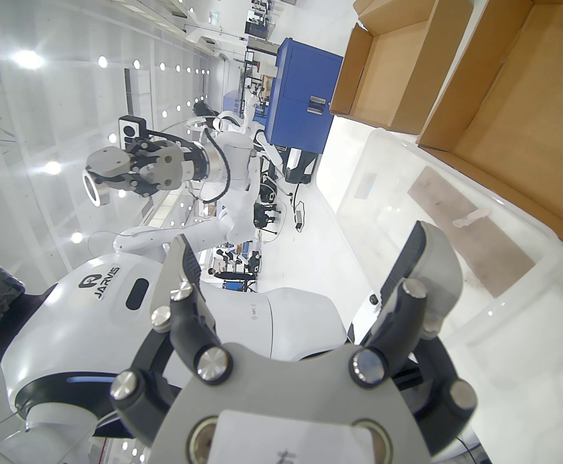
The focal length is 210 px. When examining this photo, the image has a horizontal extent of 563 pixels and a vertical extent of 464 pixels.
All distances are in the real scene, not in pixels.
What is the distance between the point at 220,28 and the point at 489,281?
27.347ft

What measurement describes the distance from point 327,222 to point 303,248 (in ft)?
1.93

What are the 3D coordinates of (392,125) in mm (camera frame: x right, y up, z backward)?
(180, 166, -362)

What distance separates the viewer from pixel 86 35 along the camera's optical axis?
129.24 inches

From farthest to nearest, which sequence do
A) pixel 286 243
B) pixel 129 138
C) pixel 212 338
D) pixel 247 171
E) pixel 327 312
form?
pixel 286 243 → pixel 327 312 → pixel 247 171 → pixel 129 138 → pixel 212 338

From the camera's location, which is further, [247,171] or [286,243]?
[286,243]

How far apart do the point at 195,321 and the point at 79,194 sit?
5.39 metres

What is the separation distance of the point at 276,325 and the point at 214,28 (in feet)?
27.07

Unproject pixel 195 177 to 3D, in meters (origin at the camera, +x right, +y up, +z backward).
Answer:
(-0.163, 0.078, -0.368)

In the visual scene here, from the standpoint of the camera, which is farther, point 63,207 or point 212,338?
point 63,207

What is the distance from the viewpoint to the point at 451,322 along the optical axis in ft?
0.97

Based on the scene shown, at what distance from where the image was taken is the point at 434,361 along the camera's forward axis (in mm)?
72

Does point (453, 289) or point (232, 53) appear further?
point (232, 53)

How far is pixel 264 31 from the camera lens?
5291mm

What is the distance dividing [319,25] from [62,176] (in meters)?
4.86

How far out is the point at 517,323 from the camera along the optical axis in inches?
8.76

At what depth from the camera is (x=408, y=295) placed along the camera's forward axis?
0.247 feet

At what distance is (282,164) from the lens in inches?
91.39

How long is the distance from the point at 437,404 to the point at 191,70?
28.563 ft

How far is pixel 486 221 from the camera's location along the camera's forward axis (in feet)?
0.88

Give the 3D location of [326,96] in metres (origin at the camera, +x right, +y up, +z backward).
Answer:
(0.249, 0.820, -1.377)

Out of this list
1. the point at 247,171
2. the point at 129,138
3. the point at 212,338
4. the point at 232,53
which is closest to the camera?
the point at 212,338

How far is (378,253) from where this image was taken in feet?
1.48
